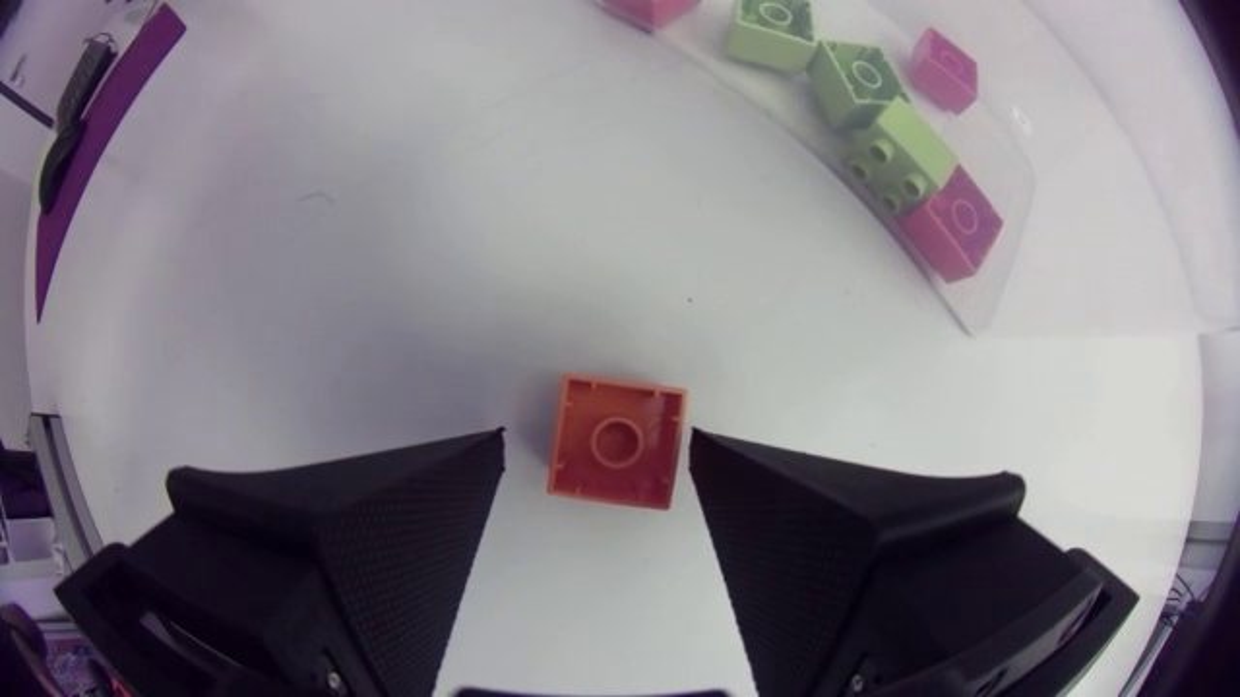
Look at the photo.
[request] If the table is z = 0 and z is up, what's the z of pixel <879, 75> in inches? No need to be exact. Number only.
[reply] 1
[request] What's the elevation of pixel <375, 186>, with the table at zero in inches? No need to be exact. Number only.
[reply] 0
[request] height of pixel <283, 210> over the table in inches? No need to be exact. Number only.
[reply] 0
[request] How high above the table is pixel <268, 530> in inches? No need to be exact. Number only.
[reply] 4
